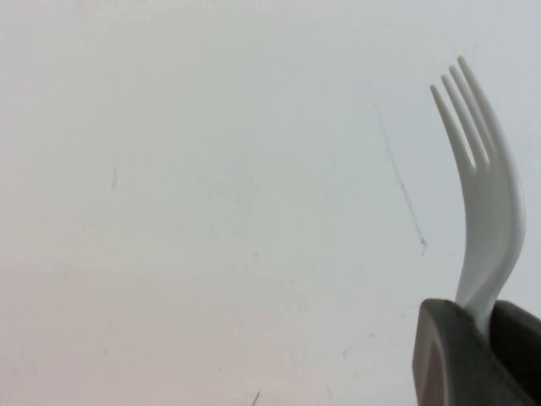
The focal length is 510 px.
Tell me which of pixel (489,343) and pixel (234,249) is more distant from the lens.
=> pixel (234,249)
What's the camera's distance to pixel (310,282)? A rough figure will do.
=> 11 inches
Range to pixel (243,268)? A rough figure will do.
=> 10 inches
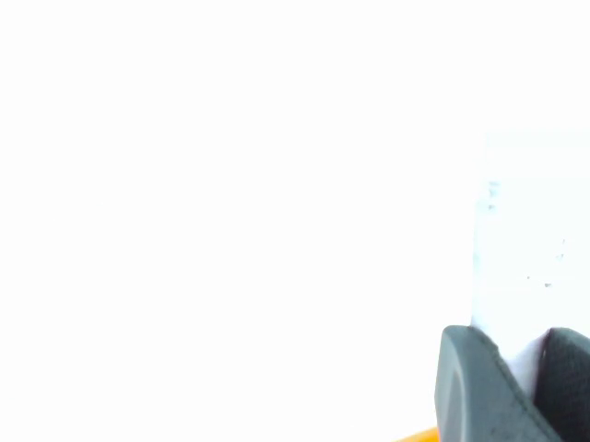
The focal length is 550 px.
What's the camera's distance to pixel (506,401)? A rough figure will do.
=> 3 inches
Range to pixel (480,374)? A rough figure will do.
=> 4 inches
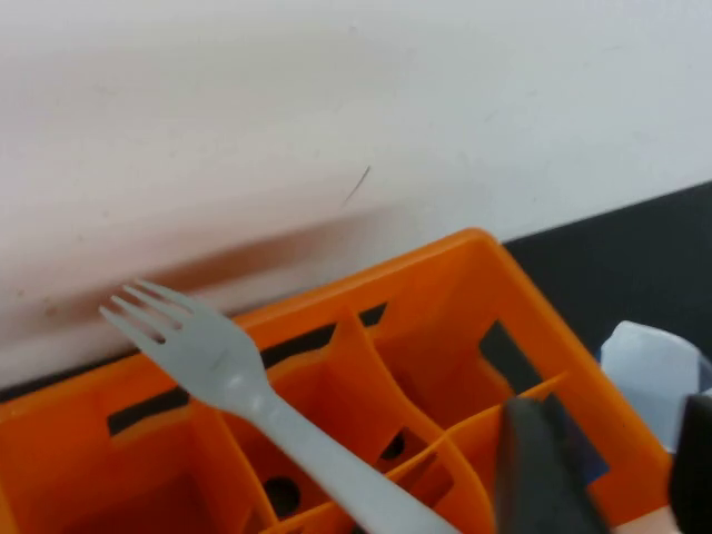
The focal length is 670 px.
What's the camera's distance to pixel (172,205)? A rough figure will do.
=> 11 inches
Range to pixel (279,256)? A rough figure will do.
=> 14 inches
